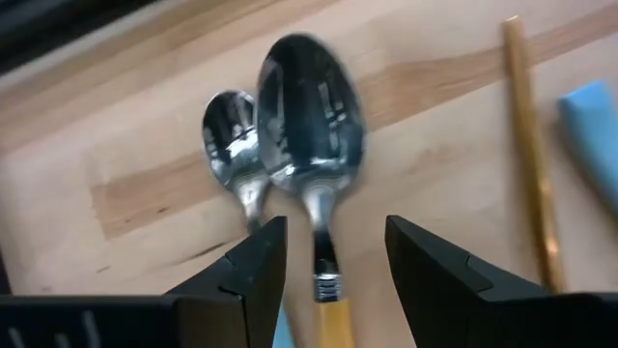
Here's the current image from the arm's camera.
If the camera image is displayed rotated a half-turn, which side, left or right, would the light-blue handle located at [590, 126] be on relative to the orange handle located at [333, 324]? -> left
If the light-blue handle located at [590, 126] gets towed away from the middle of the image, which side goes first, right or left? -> right
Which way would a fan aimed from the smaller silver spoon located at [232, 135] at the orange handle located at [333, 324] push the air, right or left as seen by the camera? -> right
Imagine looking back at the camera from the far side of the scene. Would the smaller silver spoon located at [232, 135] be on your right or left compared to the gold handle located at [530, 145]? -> right
